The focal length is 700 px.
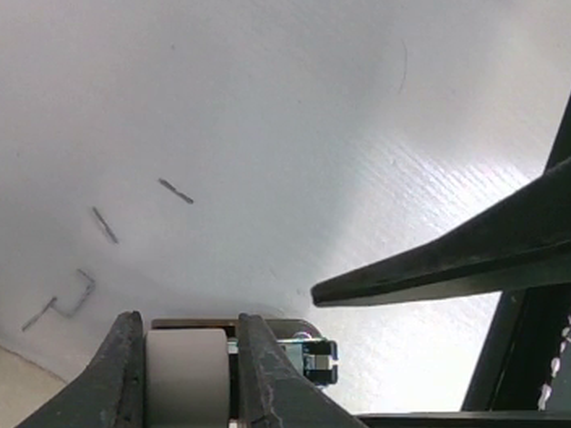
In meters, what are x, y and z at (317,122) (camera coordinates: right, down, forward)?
(0.010, -0.030, 0.237)

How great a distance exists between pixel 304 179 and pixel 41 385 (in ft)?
0.35

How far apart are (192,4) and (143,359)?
5.09 inches

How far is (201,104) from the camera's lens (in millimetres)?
212

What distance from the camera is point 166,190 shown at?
204mm

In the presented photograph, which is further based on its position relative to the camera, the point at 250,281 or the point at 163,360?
the point at 250,281

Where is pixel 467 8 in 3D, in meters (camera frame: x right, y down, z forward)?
(0.069, -0.079, 0.283)

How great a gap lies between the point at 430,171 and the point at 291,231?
0.07 metres

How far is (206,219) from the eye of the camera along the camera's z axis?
211 mm

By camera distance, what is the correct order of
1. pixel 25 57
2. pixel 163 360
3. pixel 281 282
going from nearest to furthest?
pixel 163 360 → pixel 25 57 → pixel 281 282

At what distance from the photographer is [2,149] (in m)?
0.18

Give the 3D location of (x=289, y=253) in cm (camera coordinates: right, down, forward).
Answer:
(0.1, 1.3, 22.8)

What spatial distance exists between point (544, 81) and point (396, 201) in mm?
100

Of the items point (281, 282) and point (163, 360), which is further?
point (281, 282)

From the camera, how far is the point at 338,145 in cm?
24.2

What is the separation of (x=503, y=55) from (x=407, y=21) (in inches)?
2.05

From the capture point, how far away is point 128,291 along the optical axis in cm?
19.5

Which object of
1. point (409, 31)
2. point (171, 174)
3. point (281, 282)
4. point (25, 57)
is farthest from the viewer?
point (409, 31)

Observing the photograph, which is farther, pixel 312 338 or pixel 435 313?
pixel 435 313

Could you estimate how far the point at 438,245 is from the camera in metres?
0.15

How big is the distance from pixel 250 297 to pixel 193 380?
0.10 m

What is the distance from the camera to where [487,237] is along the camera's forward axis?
14.4 cm

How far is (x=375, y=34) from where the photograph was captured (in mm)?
255
